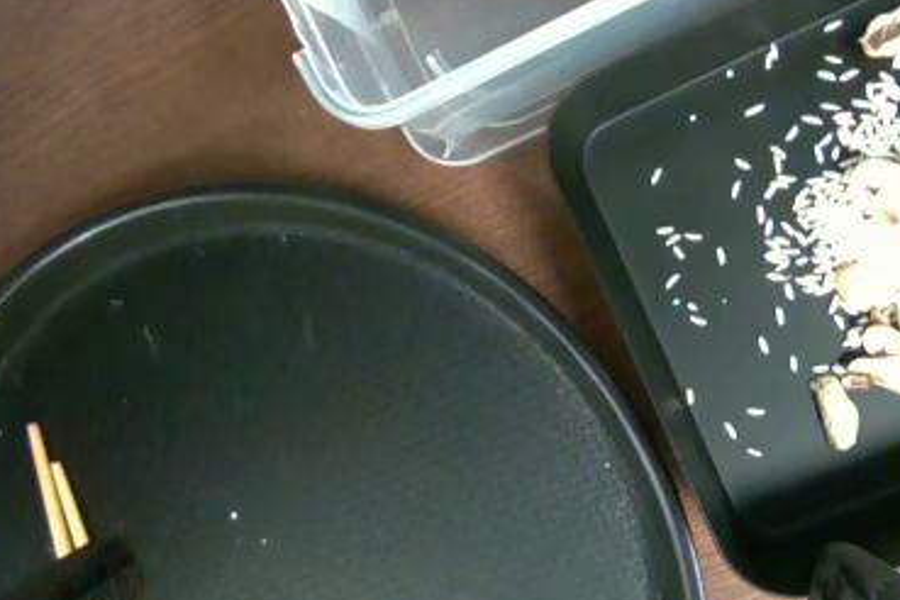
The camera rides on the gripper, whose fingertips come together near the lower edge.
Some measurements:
Operator check: the black tray located at (328, 413) left or right of TCP? Answer: left
Robot, how far forward along the tool axis is the black tray located at (328, 413) from your fingertips in centimetres? Leave out the unit. Answer: 20.4
